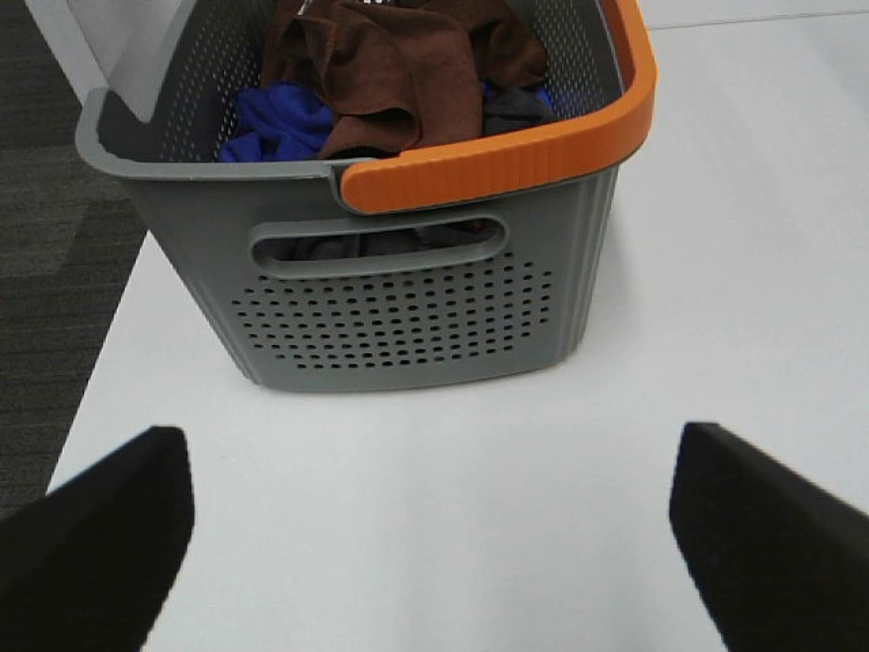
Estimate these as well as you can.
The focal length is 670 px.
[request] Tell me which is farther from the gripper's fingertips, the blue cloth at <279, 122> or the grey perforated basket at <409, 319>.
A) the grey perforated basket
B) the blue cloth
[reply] B
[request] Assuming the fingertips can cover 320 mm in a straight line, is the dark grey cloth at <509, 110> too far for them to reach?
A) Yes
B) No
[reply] A
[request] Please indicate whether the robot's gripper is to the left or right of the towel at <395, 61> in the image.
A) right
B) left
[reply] A
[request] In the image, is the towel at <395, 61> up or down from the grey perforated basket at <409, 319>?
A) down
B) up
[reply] B
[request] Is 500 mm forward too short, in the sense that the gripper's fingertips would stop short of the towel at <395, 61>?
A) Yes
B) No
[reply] B
